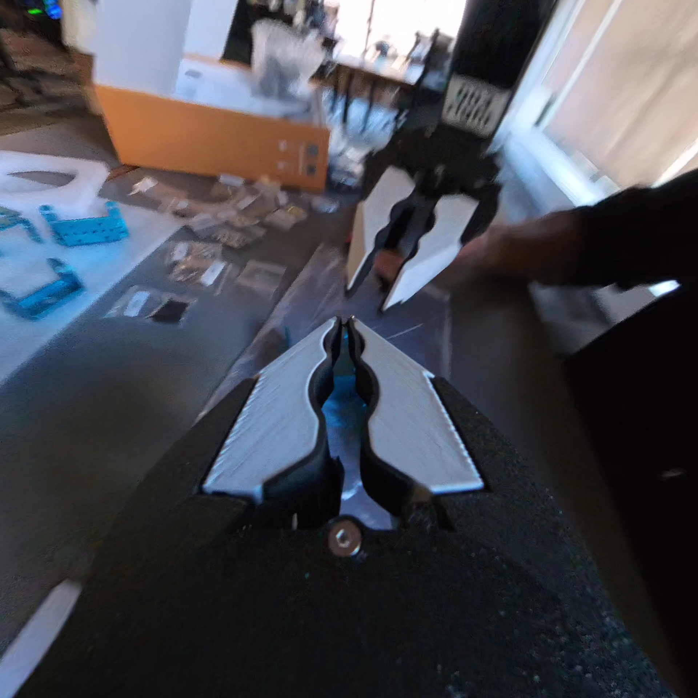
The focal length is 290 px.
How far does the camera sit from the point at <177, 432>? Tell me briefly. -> Estimated at 19.1 cm.
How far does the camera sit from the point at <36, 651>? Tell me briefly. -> Estimated at 12.2 cm.
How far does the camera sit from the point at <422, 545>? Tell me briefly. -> Estimated at 5.1 cm.
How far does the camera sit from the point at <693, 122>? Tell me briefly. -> Estimated at 189.9 cm.
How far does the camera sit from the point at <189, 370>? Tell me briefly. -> Estimated at 22.1 cm.
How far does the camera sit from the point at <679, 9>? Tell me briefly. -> Estimated at 215.9 cm.
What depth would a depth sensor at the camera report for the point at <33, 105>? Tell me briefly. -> 227.9 cm.
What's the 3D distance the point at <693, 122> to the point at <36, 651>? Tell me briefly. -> Somewhere around 335.8 cm.
